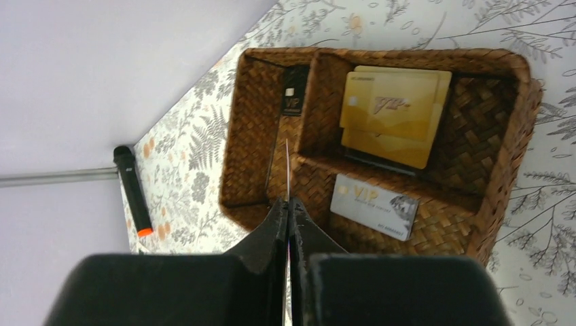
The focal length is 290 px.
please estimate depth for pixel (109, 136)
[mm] 677 millimetres
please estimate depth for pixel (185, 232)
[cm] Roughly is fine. 60 centimetres
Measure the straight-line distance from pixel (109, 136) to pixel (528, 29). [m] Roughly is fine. 0.76 metres
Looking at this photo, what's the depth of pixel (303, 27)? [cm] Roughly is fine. 36 centimetres
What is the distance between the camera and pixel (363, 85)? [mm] 274 millimetres
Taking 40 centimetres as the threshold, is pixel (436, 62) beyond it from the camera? No
